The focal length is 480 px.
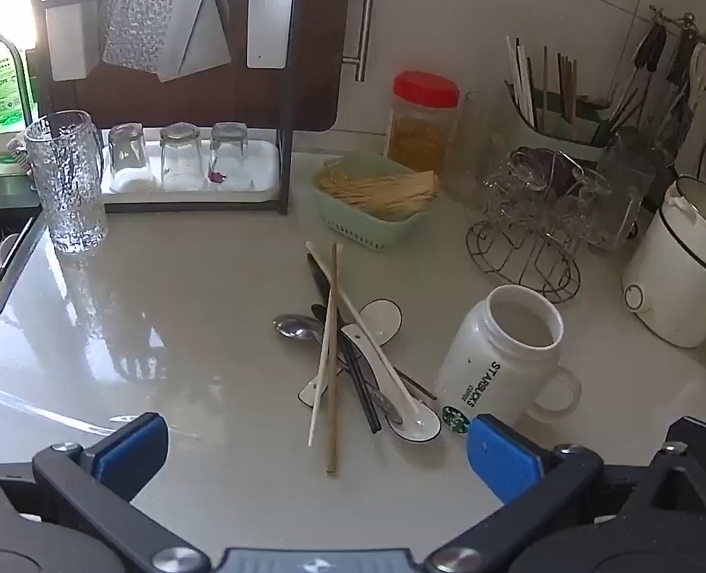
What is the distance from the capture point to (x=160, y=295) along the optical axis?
47.9 centimetres

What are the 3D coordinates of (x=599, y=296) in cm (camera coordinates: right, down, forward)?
(34.5, 1.0, 60.4)

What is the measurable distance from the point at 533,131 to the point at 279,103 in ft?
1.159

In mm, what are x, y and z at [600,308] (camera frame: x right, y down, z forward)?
(336, 26, 585)

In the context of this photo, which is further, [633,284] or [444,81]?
[444,81]

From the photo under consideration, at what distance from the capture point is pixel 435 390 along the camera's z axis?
1.417ft

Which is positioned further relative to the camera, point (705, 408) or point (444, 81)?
point (444, 81)

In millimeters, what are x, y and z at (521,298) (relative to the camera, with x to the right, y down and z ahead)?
(144, 9, 389)

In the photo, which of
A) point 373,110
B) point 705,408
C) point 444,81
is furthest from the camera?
point 373,110

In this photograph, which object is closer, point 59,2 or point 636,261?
point 59,2

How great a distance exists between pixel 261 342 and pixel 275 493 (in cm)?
15.8

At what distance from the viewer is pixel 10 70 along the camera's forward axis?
563mm

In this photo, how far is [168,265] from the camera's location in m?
0.515

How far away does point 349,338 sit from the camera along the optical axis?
1.482 ft

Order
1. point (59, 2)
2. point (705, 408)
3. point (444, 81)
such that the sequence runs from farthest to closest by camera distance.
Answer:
point (444, 81), point (705, 408), point (59, 2)

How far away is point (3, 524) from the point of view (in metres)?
0.053

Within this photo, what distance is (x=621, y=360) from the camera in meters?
0.522

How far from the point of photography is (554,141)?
0.620 metres

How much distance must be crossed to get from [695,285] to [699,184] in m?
0.146

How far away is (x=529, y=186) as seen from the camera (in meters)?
0.547

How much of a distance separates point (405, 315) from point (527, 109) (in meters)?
0.352

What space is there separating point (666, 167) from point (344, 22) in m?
0.568

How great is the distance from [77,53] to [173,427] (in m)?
0.413
